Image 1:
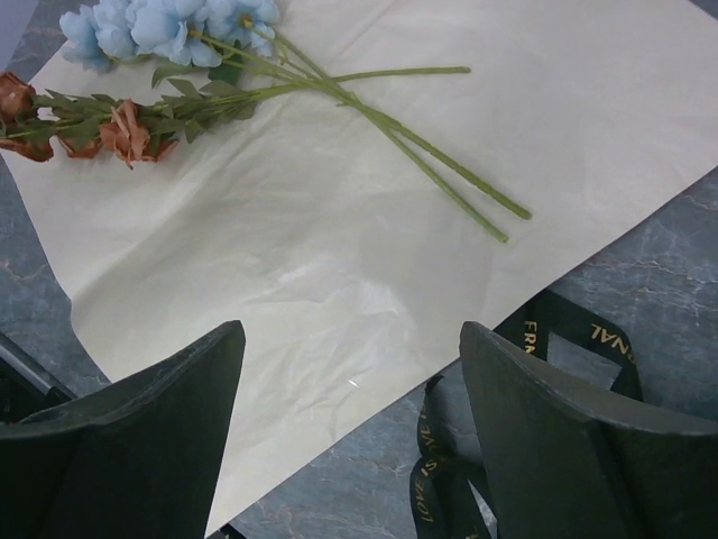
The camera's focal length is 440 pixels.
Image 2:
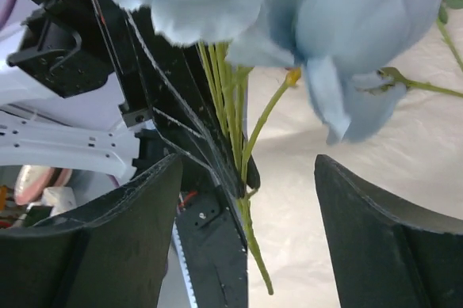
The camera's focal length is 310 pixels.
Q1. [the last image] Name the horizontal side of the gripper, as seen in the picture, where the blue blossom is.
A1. Right.

